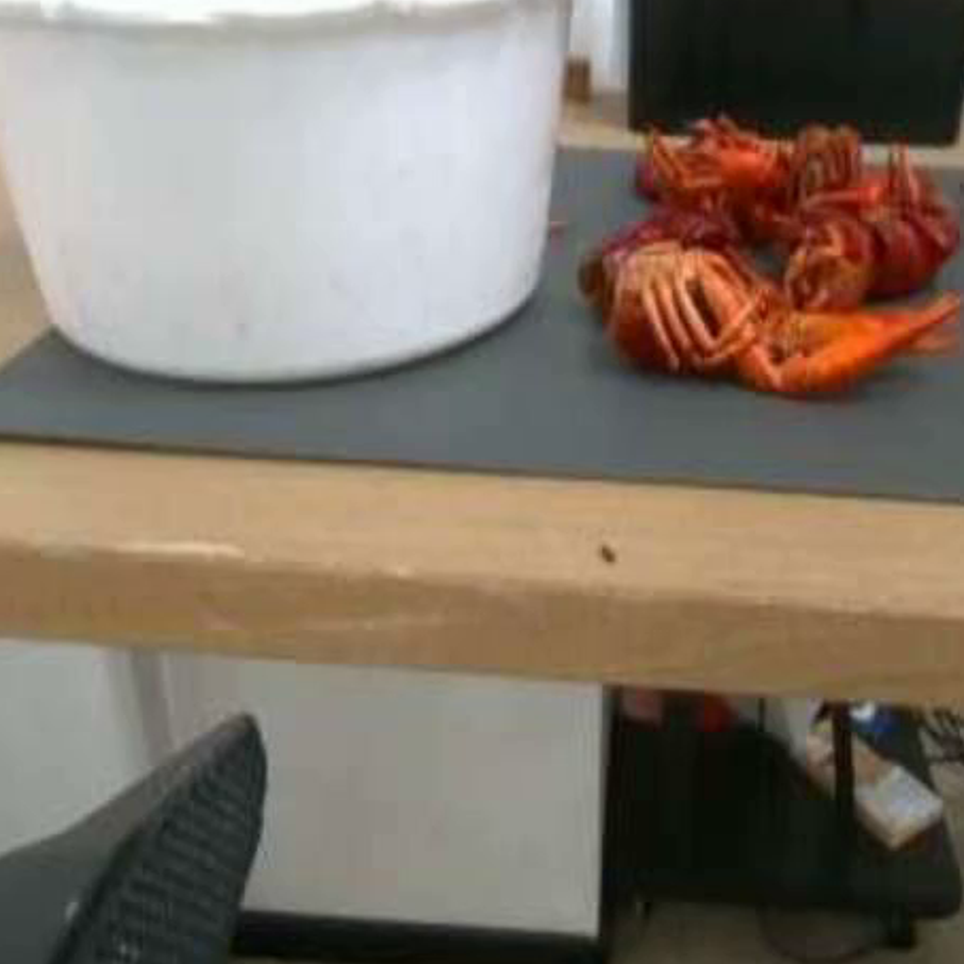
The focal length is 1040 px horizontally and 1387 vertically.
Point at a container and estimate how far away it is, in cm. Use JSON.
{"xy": [273, 147], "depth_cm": 31.1}
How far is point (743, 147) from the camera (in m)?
0.54
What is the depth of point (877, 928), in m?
1.29
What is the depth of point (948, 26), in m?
0.68
